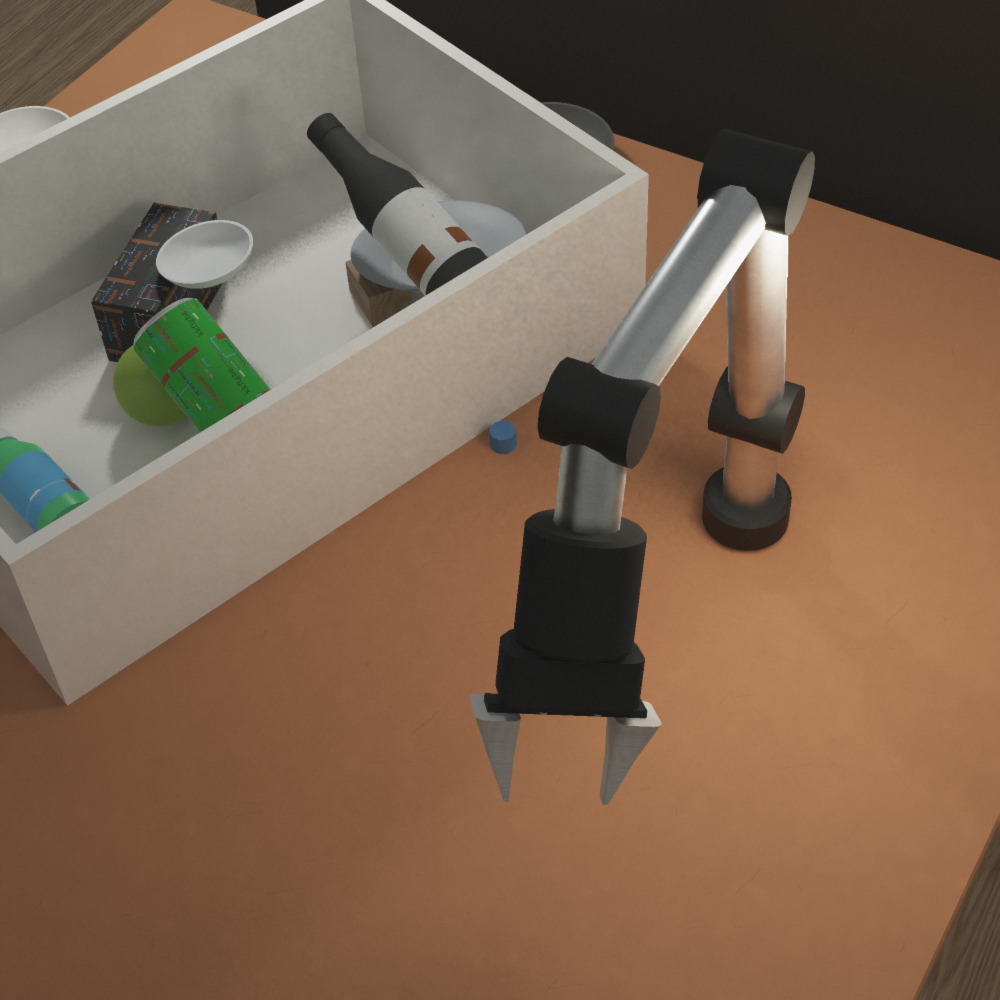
Prompt: Which object lies further away from the lens, the bottle @ (35, 483) or the surface at (342, 99)?
A) the surface at (342, 99) B) the bottle @ (35, 483)
Response: A)

Prompt: Tell me how far into the scene the bowl @ (205, 254) sits, measured from the camera.
A) 5.0 feet B) 9.9 feet C) 2.5 feet
Response: A)

Prompt: The surface at (334, 281) — depth?
A) 3.0 feet B) 5.2 feet
Response: B)

Prompt: Find the distance between the cap @ (503, 437) and the camera.
A) 7.6 feet B) 2.9 feet C) 4.7 feet
Response: C)

Prompt: What's the spatial distance between the cap @ (503, 437) and the can @ (197, 363)?
A) 1.3 feet B) 0.5 feet C) 0.3 feet D) 0.8 feet
Response: D)

